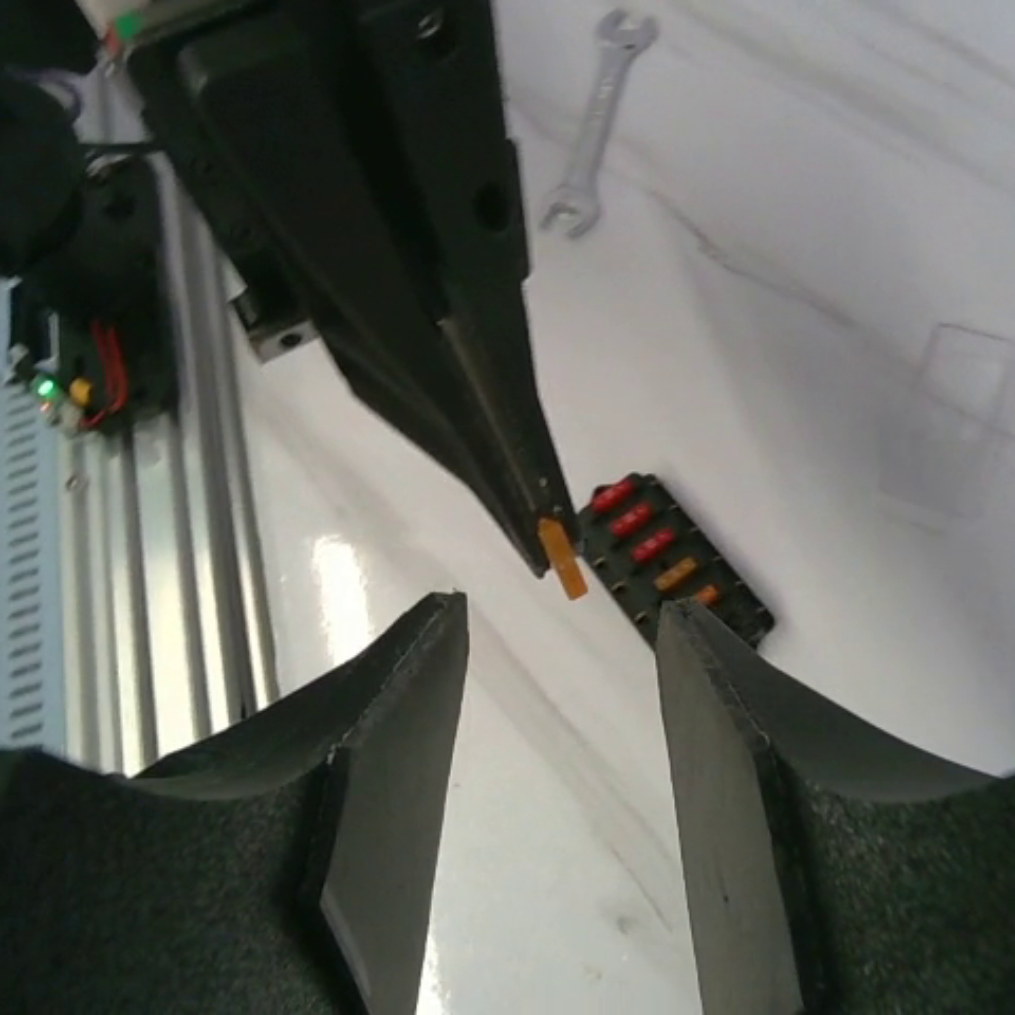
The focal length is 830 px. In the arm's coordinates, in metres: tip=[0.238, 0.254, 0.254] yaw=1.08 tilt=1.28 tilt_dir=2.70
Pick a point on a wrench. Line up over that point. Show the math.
Wrench: at (593, 117)
Where the gripper would land: (650, 761)
Offset right in the picture ≈ -0.022 m
Offset up in the picture ≈ 0.376 m
Picture right, in the arm's axes = (cos(yaw), sin(yaw)) = (cos(1.08), sin(1.08)) = (0.471, 0.882)
Picture up, in the arm's axes = (-sin(yaw), cos(yaw)) = (-0.882, 0.471)
Move = offset right · picture right + offset up · picture up = -0.022 · (0.471, 0.882) + 0.376 · (-0.882, 0.471) = (-0.342, 0.158) m
Target = tip + move = (0.238, 0.254) + (-0.342, 0.158) = (-0.104, 0.412) m
Distance to move = √((-0.342)² + 0.158²) = 0.377 m
Lined up before moving (within 0.02 m)? 0.377 ≥ 0.02, so no
